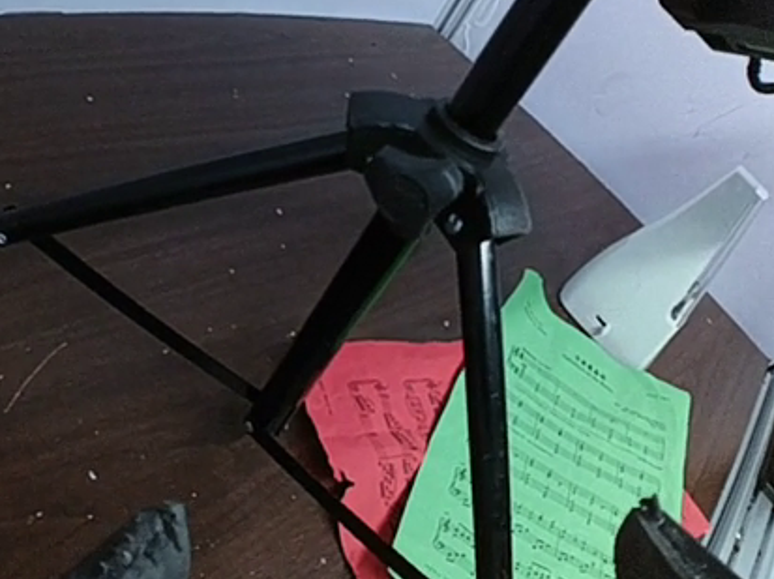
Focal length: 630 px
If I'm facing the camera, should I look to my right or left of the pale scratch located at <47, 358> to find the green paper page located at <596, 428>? Left.
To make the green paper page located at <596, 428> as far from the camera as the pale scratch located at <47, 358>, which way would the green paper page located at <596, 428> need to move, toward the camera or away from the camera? Toward the camera.
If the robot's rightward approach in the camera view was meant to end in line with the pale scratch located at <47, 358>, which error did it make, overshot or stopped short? Overshot.
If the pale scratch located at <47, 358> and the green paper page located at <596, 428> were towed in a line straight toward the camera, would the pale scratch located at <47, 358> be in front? Yes.
